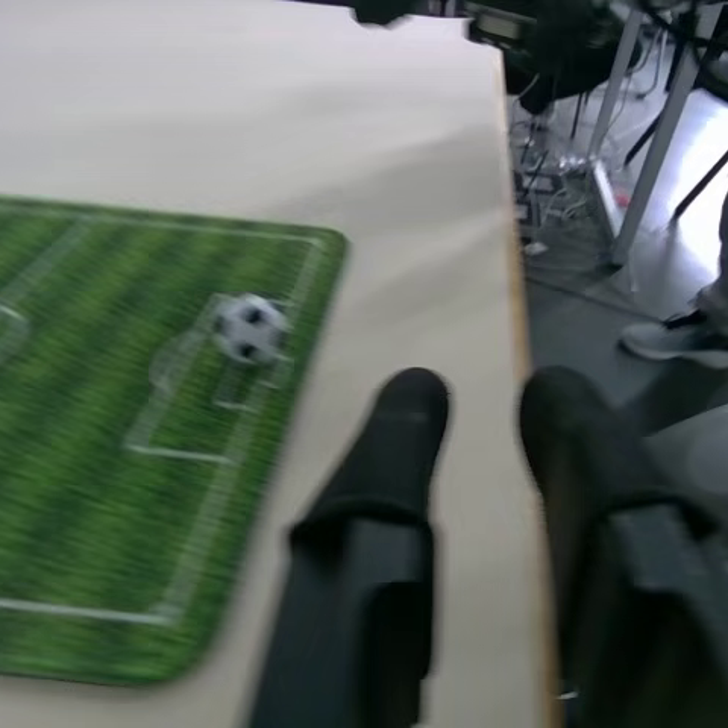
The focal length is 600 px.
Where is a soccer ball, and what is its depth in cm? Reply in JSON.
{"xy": [249, 325], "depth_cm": 21.1}
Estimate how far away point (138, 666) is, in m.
0.129
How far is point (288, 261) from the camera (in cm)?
25.6
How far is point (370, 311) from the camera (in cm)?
23.4
